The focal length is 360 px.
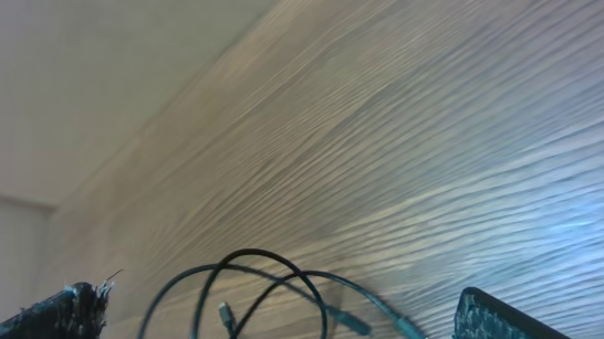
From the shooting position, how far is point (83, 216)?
2.649 ft

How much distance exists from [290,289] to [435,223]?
16.3 cm

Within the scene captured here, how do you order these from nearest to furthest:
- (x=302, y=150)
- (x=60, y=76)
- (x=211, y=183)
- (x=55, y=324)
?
(x=55, y=324) → (x=302, y=150) → (x=211, y=183) → (x=60, y=76)

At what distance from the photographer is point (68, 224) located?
86.0 cm

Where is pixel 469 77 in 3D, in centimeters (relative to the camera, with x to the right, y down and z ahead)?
(14.4, -7.9, 31.6)

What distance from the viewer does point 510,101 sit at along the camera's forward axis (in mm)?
290

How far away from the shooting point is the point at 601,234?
232 mm

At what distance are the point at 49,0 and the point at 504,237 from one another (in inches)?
24.25

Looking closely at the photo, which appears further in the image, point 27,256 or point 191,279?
point 27,256

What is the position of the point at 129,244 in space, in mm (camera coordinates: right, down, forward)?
(-307, 134, 624)

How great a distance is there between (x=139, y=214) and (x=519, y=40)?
604 mm

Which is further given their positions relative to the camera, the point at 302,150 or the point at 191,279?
the point at 191,279

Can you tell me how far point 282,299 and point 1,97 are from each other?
0.621m

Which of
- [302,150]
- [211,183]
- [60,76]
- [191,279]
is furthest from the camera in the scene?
[60,76]

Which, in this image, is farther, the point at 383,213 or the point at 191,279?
the point at 191,279

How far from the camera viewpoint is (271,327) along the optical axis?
373mm

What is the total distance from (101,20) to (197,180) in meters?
0.280

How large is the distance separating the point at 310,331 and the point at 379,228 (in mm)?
121

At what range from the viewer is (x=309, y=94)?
43.9 cm

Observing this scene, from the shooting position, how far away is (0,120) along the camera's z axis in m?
0.653

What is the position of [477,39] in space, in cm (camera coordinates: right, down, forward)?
(15.3, -11.4, 32.2)

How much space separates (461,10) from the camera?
1.115 ft

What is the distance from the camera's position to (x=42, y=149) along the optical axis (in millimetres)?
739
